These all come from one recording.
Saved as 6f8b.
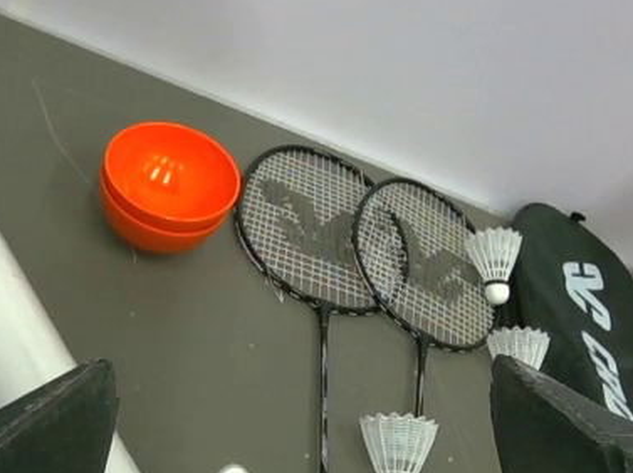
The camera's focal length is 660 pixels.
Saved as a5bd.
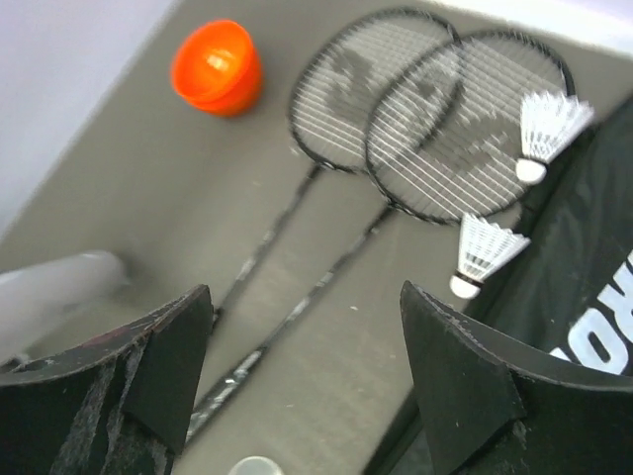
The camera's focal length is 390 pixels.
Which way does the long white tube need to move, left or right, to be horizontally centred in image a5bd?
right
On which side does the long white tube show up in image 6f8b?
left
